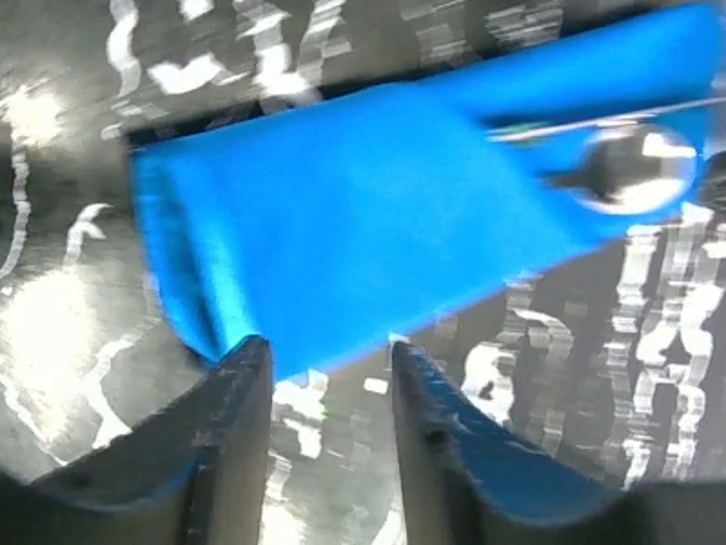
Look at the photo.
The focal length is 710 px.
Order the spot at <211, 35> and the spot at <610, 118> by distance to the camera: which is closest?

the spot at <211, 35>

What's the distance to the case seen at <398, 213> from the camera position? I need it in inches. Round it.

9 inches

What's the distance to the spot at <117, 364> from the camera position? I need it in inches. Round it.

8 inches

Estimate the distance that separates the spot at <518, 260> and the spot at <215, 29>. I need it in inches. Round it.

5 inches

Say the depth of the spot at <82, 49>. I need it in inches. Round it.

7 inches

